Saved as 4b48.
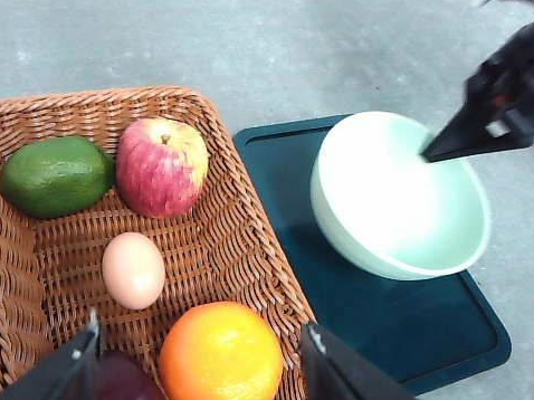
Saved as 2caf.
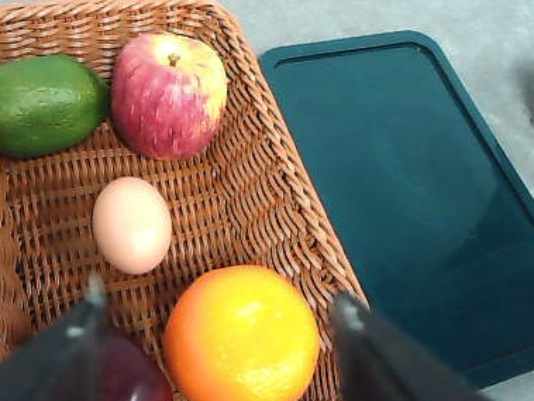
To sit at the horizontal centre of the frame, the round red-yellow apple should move right.
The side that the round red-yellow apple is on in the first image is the left.
